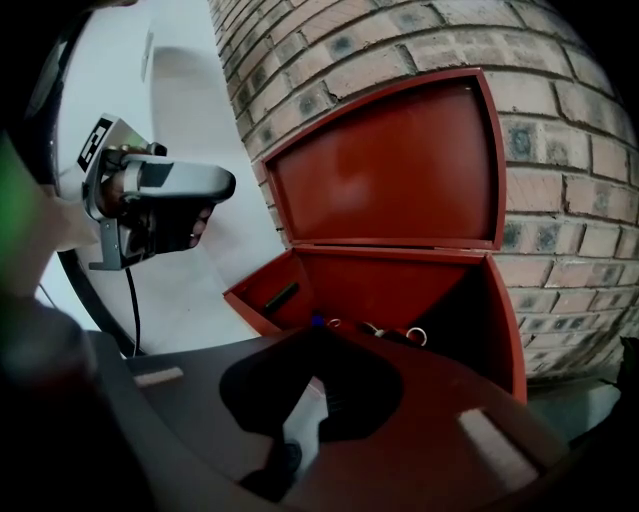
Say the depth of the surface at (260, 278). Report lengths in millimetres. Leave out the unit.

270

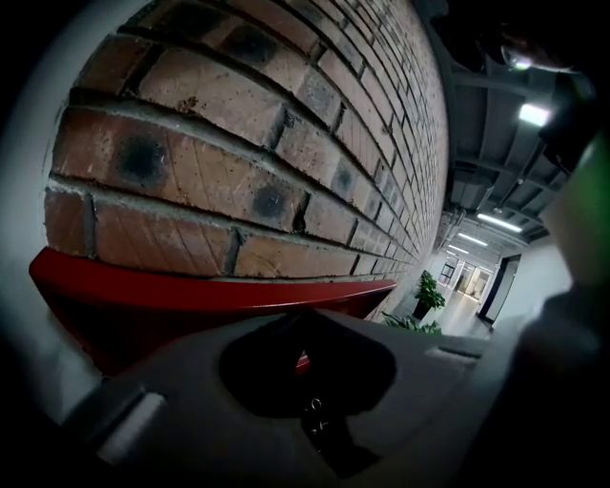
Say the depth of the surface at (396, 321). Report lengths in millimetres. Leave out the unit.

627

